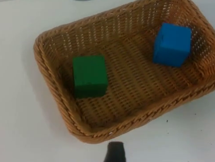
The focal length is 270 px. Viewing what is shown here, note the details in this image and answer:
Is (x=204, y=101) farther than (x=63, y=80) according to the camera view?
Yes

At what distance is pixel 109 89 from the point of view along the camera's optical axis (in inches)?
17.89

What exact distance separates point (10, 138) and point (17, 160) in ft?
0.118

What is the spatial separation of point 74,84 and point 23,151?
0.408 feet

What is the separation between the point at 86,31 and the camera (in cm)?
45.6

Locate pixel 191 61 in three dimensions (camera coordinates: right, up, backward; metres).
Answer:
(0.152, 0.035, -0.503)

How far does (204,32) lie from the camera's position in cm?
47.7

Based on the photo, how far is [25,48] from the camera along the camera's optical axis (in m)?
0.484

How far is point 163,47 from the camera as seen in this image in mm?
447

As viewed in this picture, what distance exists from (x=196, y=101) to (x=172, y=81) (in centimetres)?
5.4

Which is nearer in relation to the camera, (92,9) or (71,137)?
(71,137)

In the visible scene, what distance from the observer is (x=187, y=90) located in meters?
0.432

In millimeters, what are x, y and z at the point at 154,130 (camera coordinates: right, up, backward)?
(77, -81, -444)

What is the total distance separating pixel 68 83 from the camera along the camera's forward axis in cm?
44.8

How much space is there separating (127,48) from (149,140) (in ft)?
0.552

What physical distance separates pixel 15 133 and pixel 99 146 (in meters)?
0.130

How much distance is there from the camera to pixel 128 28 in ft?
1.641

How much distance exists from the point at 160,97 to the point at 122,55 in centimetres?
10.1

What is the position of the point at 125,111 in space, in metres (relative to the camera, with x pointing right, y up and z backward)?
(0.030, -0.049, -0.440)

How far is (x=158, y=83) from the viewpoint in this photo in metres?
0.473

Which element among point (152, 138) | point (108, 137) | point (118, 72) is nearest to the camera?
point (108, 137)

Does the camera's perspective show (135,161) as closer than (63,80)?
Yes

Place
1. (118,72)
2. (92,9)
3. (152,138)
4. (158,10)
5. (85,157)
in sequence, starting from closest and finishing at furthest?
(85,157) < (152,138) < (118,72) < (158,10) < (92,9)
